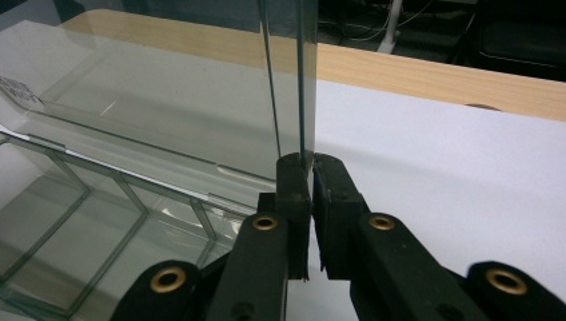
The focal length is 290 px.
Not the pixel distance, the real one: how far is the surface at x=23, y=238 from the surface at x=214, y=249? (in centimeters)
11.7 centimetres
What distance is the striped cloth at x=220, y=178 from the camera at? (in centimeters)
can't see any striped cloth
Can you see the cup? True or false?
false
Tell which is farther away: the surface at x=343, y=87 or the lid at x=166, y=86.
the surface at x=343, y=87
